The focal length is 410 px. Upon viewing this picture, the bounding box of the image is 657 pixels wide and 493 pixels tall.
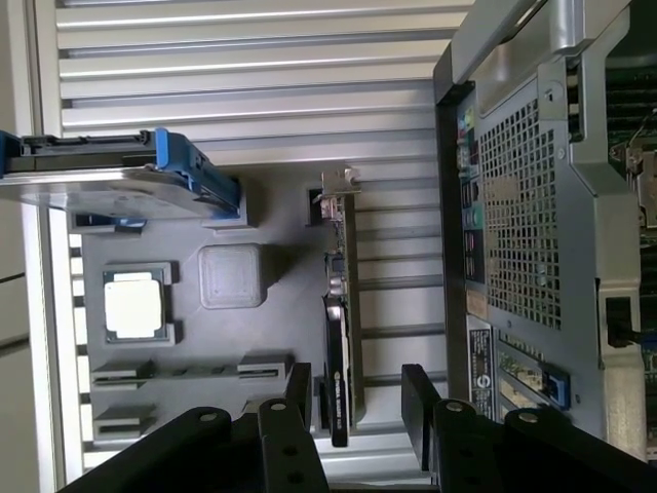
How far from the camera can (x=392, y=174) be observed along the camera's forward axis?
32.4 centimetres

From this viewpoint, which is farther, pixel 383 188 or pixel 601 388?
pixel 383 188

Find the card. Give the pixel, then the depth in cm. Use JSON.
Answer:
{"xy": [340, 339], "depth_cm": 24.6}

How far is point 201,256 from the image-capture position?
0.181 m

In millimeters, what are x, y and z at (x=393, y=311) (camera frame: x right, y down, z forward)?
(52, 49, 325)

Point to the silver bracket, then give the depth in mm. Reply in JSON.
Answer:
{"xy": [340, 183], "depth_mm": 200}

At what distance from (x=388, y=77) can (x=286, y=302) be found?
196 mm

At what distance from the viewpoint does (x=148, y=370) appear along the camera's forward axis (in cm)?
31.2

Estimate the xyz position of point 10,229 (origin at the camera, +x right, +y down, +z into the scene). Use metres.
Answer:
(-0.713, -0.047, 0.899)

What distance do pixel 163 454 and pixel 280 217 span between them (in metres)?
0.240

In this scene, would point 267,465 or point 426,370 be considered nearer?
point 267,465

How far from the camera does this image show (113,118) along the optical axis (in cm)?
32.3

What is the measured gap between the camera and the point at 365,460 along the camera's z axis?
328mm

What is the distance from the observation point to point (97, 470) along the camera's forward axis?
0.081 m

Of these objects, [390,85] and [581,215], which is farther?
[390,85]

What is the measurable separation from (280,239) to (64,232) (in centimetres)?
17.4

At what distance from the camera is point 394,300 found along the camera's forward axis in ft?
1.067

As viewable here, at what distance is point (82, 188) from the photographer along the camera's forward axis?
0.619 ft

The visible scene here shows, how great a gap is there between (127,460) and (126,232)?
24.3 cm
